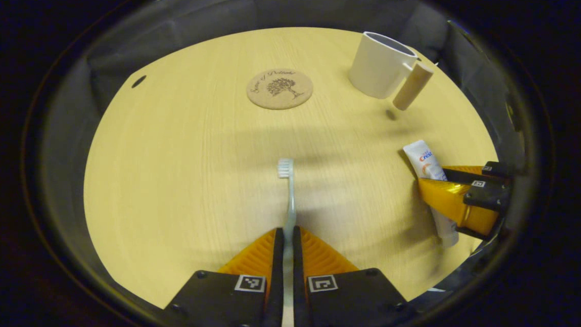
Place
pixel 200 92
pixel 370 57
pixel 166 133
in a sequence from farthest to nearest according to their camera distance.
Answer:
1. pixel 200 92
2. pixel 166 133
3. pixel 370 57

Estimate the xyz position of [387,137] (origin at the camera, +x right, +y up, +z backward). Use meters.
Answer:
(0.136, 0.042, -0.198)

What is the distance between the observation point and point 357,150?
0.191 m

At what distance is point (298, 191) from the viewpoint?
0.174 meters

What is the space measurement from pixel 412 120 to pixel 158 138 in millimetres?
415

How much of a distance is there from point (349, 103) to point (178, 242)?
1.057ft

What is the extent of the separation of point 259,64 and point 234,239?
32.2 centimetres

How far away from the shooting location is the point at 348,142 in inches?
7.67

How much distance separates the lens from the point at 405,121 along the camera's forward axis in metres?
0.208

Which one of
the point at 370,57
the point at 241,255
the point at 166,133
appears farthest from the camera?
the point at 166,133

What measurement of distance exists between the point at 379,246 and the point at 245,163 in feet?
0.647

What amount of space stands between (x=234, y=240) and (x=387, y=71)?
1.013ft

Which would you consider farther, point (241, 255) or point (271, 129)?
point (271, 129)

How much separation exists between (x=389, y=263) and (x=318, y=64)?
382mm

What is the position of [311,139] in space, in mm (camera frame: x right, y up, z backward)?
(26, 34, -196)

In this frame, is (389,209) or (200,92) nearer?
(389,209)

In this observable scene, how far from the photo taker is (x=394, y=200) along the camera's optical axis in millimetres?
169

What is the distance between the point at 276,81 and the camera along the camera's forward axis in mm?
230

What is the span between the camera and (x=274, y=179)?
17.9 centimetres

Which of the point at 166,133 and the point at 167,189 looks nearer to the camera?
the point at 167,189

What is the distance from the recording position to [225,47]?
0.294 metres

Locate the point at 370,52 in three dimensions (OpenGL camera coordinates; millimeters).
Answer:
(107, 166, -148)

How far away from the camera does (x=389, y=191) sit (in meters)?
0.173
